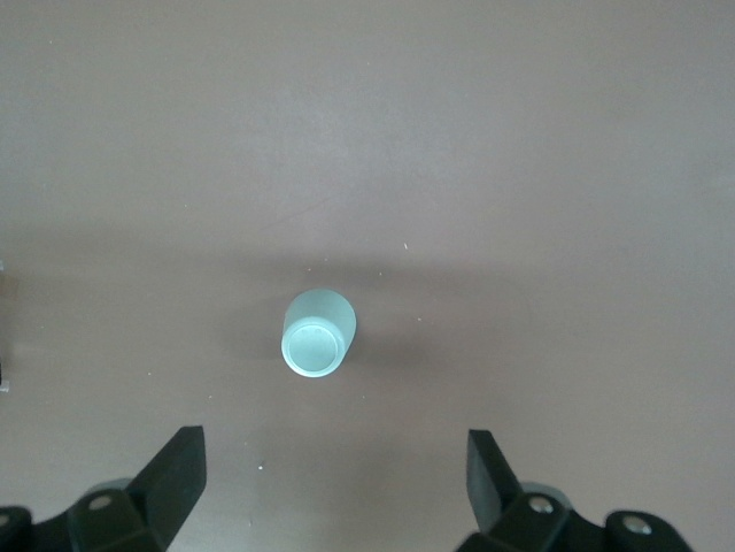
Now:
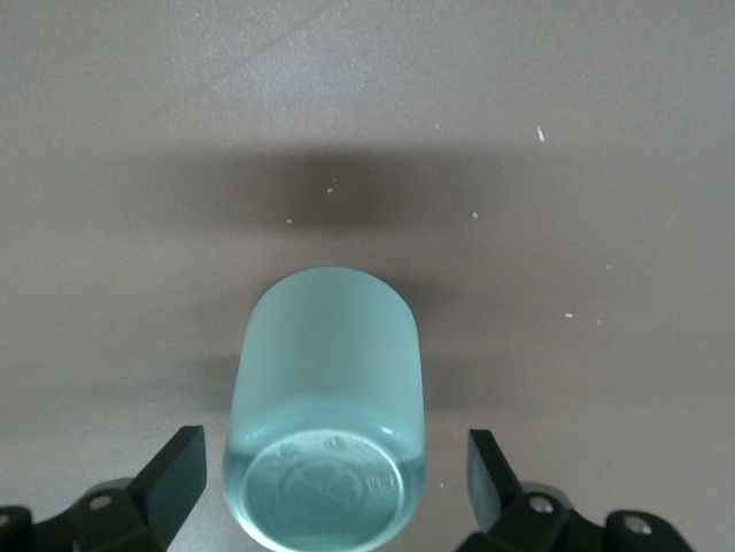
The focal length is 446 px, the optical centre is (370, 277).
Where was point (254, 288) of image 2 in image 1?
[292, 294]
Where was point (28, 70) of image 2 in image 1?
[227, 209]
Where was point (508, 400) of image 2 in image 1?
[394, 356]
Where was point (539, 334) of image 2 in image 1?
[407, 326]
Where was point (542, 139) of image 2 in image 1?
[406, 248]
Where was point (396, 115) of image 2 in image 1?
[353, 235]
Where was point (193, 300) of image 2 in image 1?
[267, 297]
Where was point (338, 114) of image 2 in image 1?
[332, 233]
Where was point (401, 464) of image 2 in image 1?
[337, 341]
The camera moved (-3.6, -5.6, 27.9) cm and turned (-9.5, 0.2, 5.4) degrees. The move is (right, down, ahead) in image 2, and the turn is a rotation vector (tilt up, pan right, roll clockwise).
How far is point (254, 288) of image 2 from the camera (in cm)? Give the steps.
Match in image 1: (292, 294)
Lens distortion: small
With the camera's turn undone = (292, 294) rotated by (9.5, -0.2, -5.4) degrees = (288, 227)
Parallax in y = 227 − 288 = -61 px
Pixels from centre = 227 − 277 = -50 px
Depth = (focal length × move down − pixels from centre × move ahead) ÷ parallax = (446 × (-5.6) − (-50) × 27.9) ÷ (-61) = (-2497.6 − (-1395)) ÷ (-61) = -1102.6 ÷ (-61) = 18.1 cm
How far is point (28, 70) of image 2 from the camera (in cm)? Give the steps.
Match in image 1: (227, 209)
Lens distortion: small
With the camera's turn undone = (227, 209) rotated by (9.5, -0.2, -5.4) degrees = (210, 145)
Parallax in x = 210 − 28 = 182 px
Pixels from centre = 210 − 370 = -160 px
Depth = (focal length × move right − pixels from centre × move ahead) ÷ parallax = (446 × (-3.6) − (-160) × 27.9) ÷ 182 = (-1605.6 − (-4464)) ÷ 182 = 2858.4 ÷ 182 = 15.7 cm
